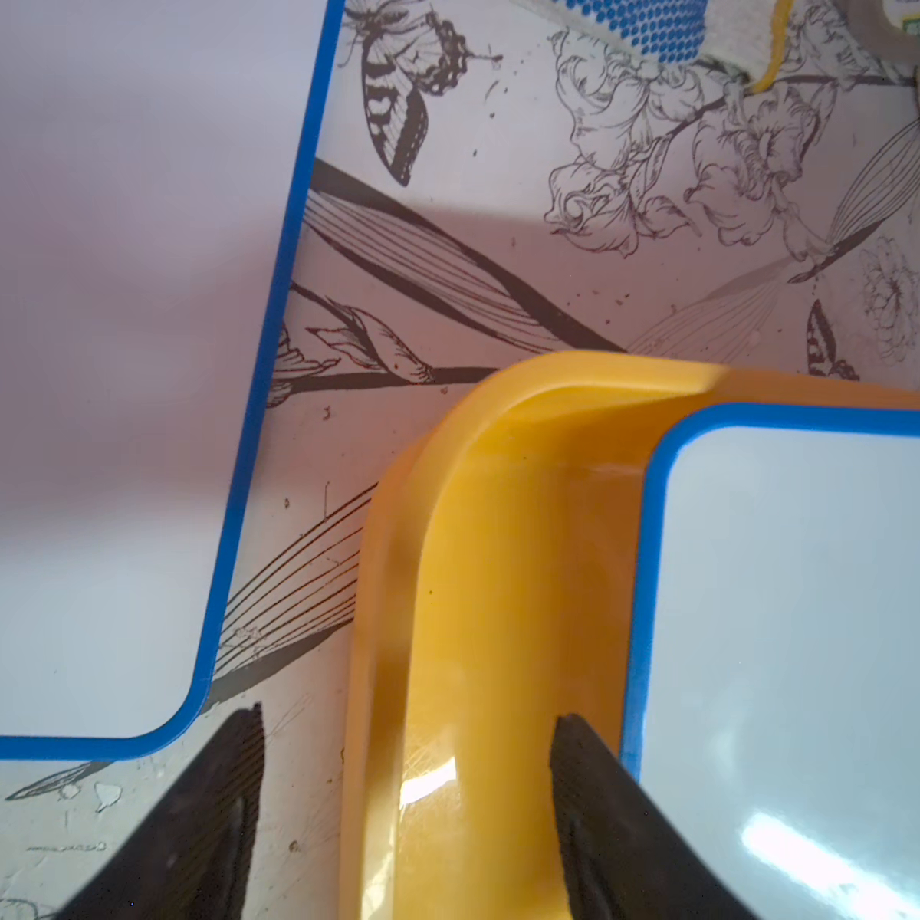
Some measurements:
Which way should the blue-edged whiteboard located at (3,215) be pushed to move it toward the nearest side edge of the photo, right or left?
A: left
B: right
A
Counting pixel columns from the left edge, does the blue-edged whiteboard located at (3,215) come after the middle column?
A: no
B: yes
A
